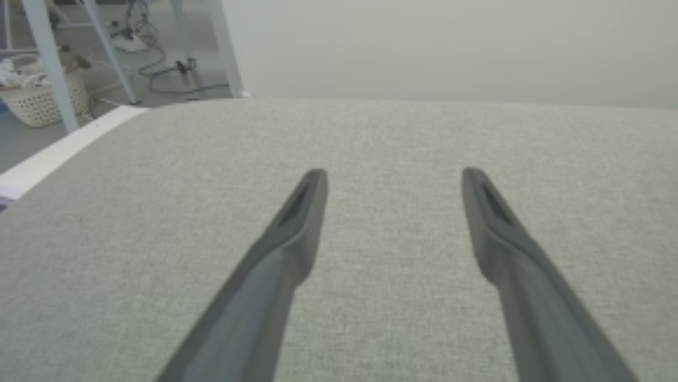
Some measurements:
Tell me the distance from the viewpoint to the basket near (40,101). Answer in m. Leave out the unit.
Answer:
1.123
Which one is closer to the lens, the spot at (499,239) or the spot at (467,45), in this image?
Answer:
spot at (499,239)
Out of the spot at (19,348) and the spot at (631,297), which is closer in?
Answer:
spot at (631,297)
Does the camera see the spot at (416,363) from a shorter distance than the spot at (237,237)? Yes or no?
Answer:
Yes.
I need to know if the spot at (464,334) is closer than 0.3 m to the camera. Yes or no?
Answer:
Yes.
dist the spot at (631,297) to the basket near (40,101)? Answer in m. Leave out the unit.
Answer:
1.490
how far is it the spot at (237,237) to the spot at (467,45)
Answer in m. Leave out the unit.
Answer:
0.501
